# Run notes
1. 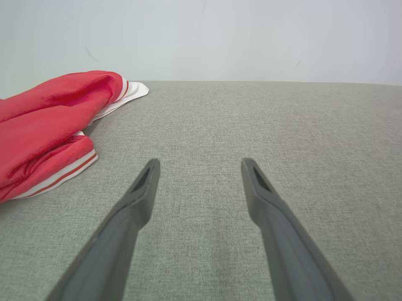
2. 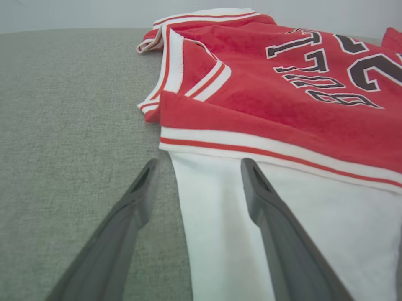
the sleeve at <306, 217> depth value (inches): 4.7
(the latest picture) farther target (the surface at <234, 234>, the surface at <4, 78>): surface at <4, 78>
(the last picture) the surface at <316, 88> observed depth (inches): 7.6
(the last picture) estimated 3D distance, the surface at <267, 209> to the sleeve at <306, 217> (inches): 2.4
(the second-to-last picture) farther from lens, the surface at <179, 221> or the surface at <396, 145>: surface at <396, 145>
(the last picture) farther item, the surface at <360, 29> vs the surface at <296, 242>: surface at <360, 29>
